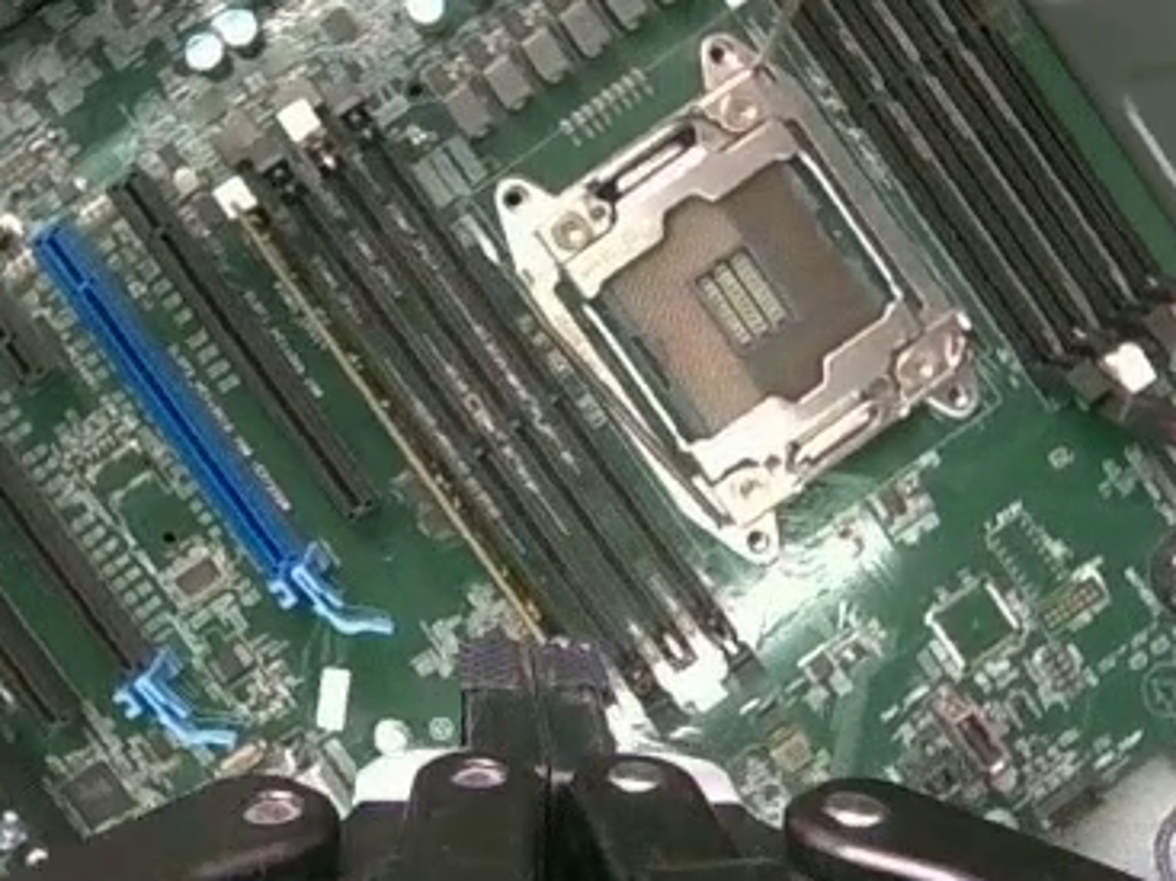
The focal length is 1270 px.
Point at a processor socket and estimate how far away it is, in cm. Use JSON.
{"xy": [725, 273], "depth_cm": 28.1}
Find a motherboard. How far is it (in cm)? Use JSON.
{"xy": [533, 209], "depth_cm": 27.9}
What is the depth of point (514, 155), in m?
0.281
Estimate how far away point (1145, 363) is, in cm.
26.7
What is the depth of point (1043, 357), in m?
0.279
